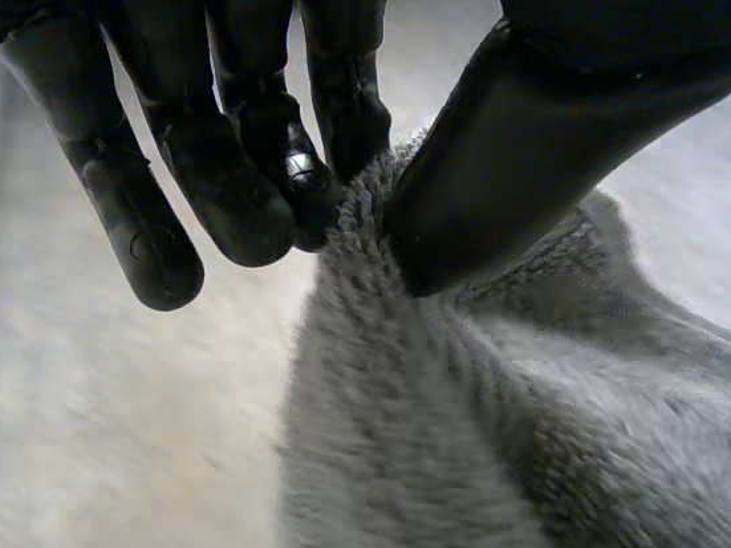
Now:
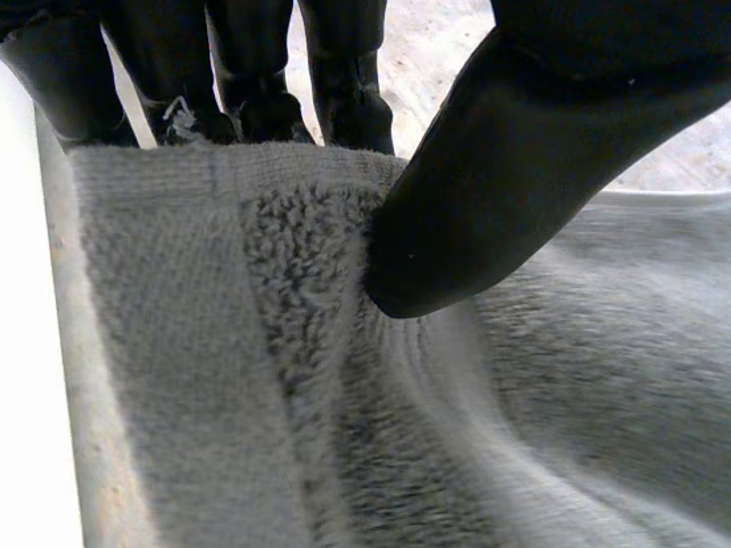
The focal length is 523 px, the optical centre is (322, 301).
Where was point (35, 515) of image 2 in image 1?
out of view
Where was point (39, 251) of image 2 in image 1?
out of view
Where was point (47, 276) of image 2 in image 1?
out of view
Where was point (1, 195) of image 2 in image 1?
out of view
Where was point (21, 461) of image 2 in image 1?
out of view
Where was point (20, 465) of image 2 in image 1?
out of view
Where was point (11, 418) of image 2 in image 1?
out of view
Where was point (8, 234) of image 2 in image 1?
out of view
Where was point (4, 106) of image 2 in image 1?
out of view
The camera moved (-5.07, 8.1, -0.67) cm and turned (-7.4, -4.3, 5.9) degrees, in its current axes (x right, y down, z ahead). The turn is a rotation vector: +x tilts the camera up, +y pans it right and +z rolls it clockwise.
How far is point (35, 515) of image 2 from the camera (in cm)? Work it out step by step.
Match in image 1: out of view, so can't triangulate
Depth by eye ≈ 49.1 cm
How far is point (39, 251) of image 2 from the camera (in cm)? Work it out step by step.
Match in image 1: out of view, so can't triangulate
Depth by eye ≈ 70.0 cm
